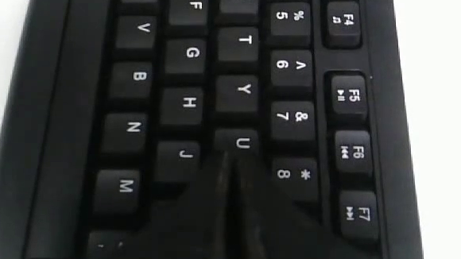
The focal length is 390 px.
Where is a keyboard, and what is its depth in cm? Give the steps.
Position in the image: (186, 36)
Opposite edges: (7, 104), (403, 104)
Span in the image = 403 - 7 = 396 px
Real span: about 14.3 cm
Depth = focal length * real span / span in the image = 390 * 14.3 / 396 = 14.1 cm
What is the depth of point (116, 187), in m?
0.128
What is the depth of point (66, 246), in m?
0.123
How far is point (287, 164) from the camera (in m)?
0.126
